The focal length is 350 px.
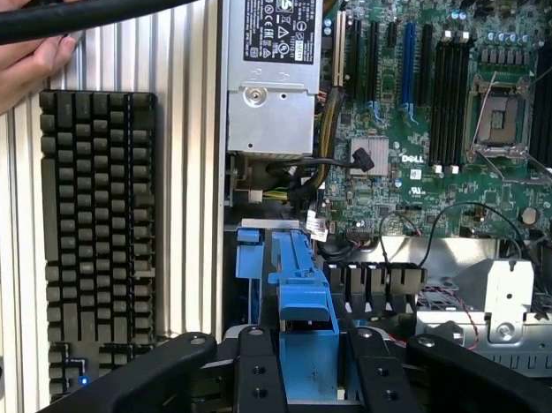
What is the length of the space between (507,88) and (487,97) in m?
0.027

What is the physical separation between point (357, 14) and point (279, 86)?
21.5 cm

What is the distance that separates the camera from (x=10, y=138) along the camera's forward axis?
0.408 m

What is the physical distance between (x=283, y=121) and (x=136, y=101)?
8.23 inches

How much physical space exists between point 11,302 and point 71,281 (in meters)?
0.108

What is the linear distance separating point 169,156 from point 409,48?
305 mm

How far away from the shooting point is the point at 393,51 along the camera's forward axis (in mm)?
401

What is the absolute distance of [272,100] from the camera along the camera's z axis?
252mm

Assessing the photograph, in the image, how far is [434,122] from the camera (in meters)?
0.407

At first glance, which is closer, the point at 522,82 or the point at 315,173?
the point at 315,173

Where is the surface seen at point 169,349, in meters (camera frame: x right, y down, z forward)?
(-0.030, 0.040, 0.097)

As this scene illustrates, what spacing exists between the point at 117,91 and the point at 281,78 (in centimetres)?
25.0

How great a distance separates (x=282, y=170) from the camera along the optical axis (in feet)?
1.296

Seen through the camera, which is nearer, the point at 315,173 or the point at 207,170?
the point at 315,173

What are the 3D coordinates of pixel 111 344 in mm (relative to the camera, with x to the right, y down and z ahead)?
(-193, 163, 404)

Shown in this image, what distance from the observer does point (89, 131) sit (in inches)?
14.86

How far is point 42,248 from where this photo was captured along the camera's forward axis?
0.417m

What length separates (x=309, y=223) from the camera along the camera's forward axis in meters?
0.350

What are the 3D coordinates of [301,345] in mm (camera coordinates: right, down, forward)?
(9, 48, 118)

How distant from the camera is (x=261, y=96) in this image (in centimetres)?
25.2

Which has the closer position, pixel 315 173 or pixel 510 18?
pixel 315 173
